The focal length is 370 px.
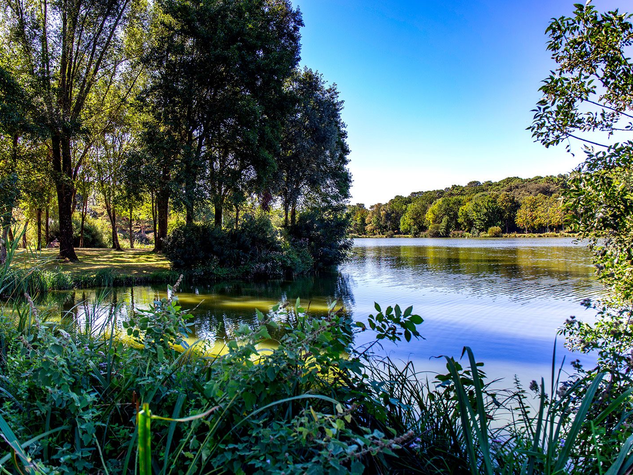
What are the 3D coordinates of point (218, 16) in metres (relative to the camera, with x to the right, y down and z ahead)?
(-3.82, -8.62, 14.27)

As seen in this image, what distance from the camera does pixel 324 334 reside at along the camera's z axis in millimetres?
1536

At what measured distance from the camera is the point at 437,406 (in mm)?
2306

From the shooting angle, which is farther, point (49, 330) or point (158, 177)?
point (158, 177)

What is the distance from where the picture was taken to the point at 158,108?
1488cm

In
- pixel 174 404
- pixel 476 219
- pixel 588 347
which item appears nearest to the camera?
pixel 174 404

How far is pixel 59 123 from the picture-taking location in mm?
13257

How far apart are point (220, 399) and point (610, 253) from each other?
3.69 metres

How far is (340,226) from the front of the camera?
20.5 m

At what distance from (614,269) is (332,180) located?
1975 centimetres

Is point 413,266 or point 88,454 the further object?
point 413,266

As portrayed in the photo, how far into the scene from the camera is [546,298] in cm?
1039

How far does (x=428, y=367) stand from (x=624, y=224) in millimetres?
3149

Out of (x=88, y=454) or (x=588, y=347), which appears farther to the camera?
(x=588, y=347)

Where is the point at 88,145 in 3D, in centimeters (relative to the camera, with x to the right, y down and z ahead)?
(-1090, -441, 1748)

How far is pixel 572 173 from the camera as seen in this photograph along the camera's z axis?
345cm

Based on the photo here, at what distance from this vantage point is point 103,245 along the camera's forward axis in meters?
28.5

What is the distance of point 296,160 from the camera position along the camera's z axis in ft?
63.9

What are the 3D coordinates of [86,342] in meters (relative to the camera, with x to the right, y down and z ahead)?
(-1.41, 0.64, 2.24)

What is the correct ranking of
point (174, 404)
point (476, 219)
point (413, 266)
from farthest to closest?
point (476, 219)
point (413, 266)
point (174, 404)

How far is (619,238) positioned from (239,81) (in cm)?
1457

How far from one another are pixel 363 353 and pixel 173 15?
53.1 ft

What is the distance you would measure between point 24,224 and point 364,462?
3.14 metres
